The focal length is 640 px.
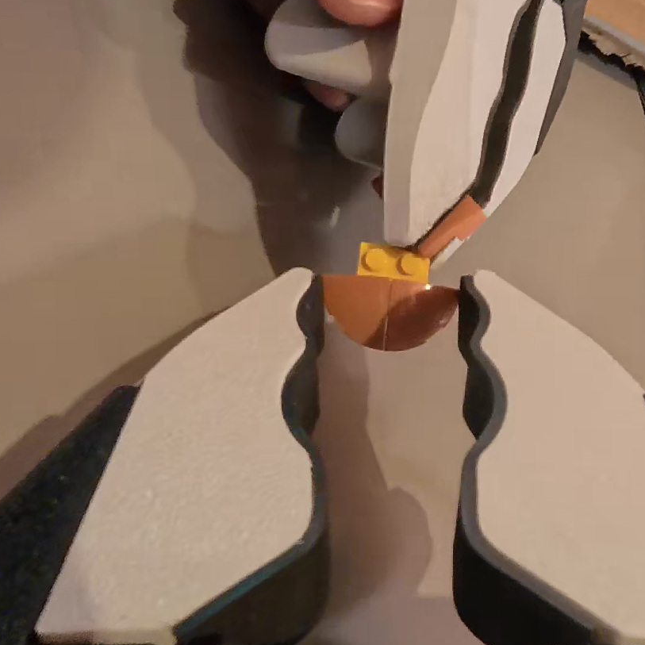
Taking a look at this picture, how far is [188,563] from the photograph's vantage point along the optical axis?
0.071m

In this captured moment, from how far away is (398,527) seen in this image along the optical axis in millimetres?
169

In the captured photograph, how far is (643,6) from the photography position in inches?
13.44

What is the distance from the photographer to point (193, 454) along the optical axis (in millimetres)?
85

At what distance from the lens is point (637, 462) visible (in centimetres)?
7.8

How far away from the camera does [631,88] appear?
306mm
